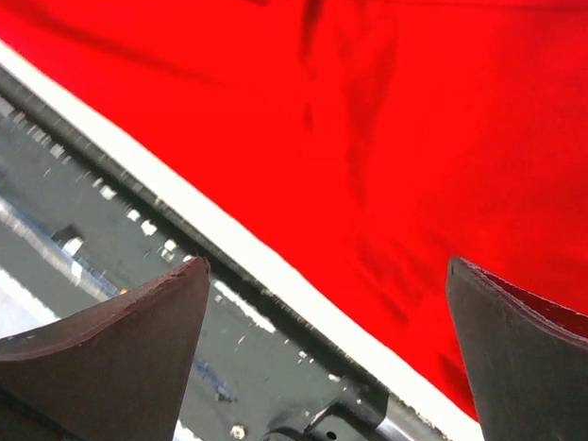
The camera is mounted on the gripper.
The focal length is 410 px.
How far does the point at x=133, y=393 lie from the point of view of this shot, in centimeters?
9.6
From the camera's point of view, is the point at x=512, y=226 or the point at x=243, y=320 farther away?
point at x=243, y=320
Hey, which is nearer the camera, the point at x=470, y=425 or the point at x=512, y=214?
point at x=512, y=214
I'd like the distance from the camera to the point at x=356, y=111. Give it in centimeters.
17.9
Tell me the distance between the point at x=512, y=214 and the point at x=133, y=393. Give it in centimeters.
15.2
